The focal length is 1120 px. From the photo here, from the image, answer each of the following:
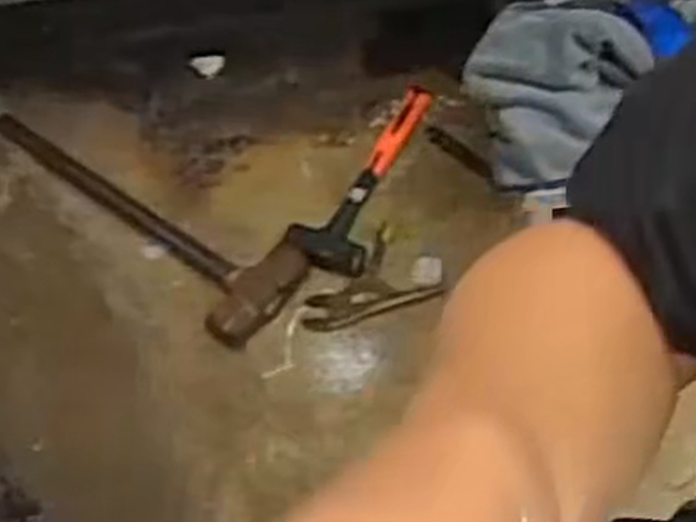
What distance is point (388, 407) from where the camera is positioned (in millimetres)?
1577

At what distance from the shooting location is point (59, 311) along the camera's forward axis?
5.474 ft

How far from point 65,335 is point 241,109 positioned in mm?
463

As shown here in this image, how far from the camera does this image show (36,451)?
152.9 cm

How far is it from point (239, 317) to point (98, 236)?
0.272 m

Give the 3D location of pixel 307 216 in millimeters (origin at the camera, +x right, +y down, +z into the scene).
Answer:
(-61, -70, 1770)

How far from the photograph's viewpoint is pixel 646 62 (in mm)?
1057

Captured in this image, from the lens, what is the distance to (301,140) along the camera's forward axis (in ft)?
5.894

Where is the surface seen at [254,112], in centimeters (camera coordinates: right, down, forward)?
(-14.8, -23.9, 185.6)

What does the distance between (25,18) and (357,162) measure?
52.5 cm

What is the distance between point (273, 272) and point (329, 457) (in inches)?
11.16

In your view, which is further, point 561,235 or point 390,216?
point 390,216

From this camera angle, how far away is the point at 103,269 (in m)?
1.714

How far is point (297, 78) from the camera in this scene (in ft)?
6.154

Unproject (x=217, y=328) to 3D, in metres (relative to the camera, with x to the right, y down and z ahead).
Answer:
(-0.183, 0.097, 1.630)

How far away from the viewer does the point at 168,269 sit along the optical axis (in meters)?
1.723

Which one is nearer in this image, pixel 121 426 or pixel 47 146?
pixel 121 426

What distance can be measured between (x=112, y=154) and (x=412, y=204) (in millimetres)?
465

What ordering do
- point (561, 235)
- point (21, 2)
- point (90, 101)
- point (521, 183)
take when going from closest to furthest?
point (561, 235) → point (521, 183) → point (21, 2) → point (90, 101)

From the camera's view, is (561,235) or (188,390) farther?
(188,390)

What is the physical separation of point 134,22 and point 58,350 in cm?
46.7

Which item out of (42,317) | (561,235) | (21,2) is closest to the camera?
(561,235)

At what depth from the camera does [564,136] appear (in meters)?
1.067
